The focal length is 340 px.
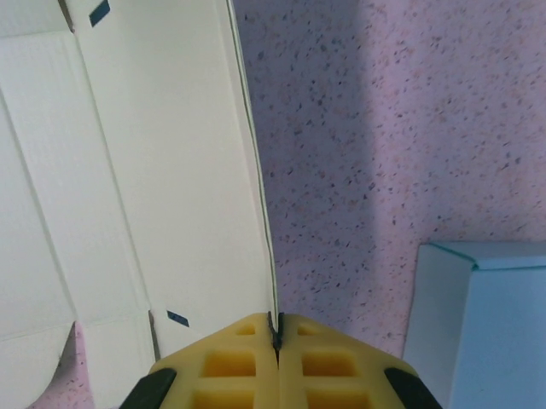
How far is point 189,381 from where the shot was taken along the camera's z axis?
0.192ft

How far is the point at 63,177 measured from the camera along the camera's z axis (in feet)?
0.532

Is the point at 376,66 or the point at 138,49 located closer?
the point at 138,49

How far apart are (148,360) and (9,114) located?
14.3cm

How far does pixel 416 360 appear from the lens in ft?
0.704

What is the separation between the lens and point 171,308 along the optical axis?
16.7 centimetres

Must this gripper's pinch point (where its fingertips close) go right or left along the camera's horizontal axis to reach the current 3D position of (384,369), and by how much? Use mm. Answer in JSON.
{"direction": "right", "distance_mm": 19}

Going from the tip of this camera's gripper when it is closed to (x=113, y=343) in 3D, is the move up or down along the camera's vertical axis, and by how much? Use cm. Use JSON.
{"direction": "down", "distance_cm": 4.0}

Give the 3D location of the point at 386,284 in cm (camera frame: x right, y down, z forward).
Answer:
(7.3, 5.0, 21.6)

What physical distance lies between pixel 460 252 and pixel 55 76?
0.229m

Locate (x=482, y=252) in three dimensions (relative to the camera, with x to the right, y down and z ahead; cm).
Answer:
(12.1, 2.6, 19.2)

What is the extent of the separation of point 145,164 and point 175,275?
0.173 feet

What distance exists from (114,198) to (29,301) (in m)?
0.069

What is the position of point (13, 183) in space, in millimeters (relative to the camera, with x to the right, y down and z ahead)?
(-127, -12, 160)

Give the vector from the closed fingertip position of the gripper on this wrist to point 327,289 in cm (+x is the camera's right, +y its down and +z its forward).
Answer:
(3.2, 1.6, 11.5)

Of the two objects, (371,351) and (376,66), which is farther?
(376,66)

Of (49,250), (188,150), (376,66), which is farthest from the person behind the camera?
(376,66)

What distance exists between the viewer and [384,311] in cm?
21.9

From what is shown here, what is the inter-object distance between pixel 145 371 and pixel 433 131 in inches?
8.66

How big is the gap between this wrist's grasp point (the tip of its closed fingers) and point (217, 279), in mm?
47

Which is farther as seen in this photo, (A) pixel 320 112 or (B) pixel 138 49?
(A) pixel 320 112

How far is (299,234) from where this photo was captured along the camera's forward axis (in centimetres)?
19.8

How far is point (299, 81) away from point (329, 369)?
153 mm

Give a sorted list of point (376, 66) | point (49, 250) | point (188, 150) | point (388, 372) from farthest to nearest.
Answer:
1. point (376, 66)
2. point (49, 250)
3. point (188, 150)
4. point (388, 372)

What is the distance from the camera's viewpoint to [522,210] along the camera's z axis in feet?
0.746

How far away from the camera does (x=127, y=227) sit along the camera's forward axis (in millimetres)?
170

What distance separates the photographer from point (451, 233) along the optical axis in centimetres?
21.9
